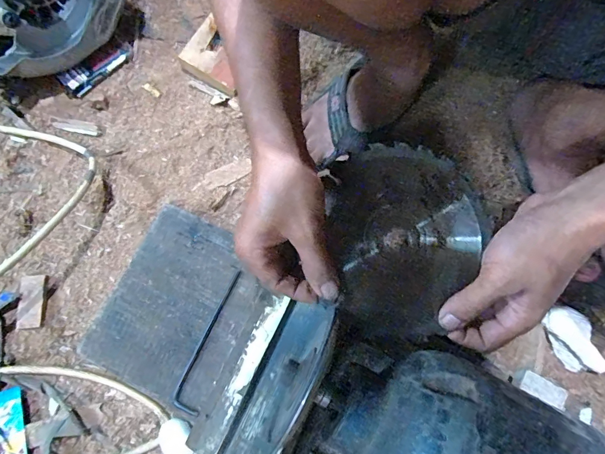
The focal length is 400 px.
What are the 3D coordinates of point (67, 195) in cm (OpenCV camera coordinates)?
(-30.7, -4.1, 49.1)

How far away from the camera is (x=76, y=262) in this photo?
1.531 feet

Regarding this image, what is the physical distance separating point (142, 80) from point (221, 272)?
12.10 inches

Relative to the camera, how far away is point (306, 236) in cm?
30.4

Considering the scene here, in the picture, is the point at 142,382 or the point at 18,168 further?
the point at 18,168

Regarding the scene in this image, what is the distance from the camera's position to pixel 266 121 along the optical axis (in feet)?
1.002

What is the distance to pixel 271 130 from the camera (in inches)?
11.99

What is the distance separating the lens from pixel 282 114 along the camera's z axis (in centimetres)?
30.8

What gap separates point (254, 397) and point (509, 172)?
16.30 inches

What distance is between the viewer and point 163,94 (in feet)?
1.775

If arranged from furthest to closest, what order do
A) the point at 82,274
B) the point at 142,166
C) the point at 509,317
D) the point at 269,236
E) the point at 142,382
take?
1. the point at 142,166
2. the point at 82,274
3. the point at 142,382
4. the point at 509,317
5. the point at 269,236

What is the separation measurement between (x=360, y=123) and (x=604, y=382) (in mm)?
407

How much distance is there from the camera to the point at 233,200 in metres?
0.499

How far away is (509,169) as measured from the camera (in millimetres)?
532

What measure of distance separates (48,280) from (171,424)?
0.738 feet

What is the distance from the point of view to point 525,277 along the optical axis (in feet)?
0.987

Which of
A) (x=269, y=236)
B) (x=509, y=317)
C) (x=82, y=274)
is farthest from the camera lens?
(x=82, y=274)

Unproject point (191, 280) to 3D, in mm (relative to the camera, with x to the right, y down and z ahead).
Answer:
(-127, 60, 440)

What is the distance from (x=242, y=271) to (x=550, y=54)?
0.410 m

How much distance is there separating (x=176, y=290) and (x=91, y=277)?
121 mm

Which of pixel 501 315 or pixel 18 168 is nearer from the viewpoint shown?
pixel 501 315

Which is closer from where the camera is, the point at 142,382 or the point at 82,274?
the point at 142,382

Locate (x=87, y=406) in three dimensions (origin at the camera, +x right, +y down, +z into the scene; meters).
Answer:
(-0.240, 0.200, 0.422)
